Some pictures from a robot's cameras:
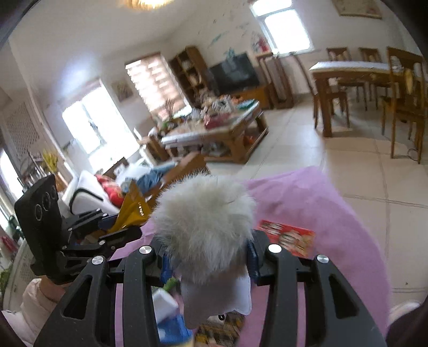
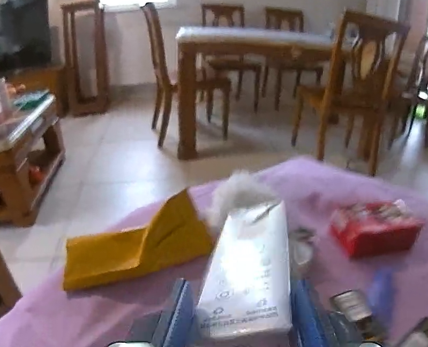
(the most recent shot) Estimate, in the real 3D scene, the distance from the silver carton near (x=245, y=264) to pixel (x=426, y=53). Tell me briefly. approx 3.05m
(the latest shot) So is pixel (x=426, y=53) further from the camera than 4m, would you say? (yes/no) No
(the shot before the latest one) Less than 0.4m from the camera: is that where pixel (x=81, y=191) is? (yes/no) No
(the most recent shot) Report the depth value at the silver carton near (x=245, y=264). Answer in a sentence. It's 0.14m away.
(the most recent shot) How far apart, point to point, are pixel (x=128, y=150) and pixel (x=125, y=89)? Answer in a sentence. That's roughly 1.32m.
